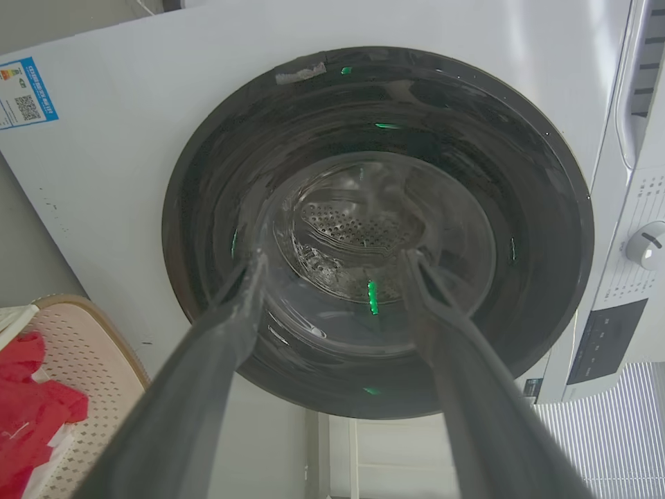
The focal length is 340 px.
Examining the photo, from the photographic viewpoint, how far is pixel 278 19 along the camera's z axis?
0.313 metres

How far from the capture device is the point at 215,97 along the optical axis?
1.183 feet

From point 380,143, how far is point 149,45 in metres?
0.266

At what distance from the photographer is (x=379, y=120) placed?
0.329 metres

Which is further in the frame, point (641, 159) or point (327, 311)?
point (327, 311)

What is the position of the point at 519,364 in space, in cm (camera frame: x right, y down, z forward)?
(23.9, 14.8, 42.7)

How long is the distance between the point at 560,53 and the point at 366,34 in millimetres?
179

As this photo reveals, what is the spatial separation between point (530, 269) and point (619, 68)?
0.705 feet

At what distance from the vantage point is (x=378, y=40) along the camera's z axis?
30.7cm

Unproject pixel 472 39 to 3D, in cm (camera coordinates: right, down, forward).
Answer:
(12.8, -19.3, 29.7)

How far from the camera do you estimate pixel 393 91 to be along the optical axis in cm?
31.0

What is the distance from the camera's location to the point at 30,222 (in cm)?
50.1

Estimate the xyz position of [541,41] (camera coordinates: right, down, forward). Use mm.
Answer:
(189, -189, 290)

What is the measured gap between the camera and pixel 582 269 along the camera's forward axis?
364 mm

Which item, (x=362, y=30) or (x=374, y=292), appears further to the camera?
(x=374, y=292)

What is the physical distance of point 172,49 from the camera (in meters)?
0.345

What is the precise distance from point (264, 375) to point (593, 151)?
1.650 feet

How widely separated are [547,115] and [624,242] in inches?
8.36

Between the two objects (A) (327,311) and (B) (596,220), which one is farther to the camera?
(A) (327,311)

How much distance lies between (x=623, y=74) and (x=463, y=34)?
15.8 centimetres

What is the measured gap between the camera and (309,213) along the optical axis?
1.508 feet
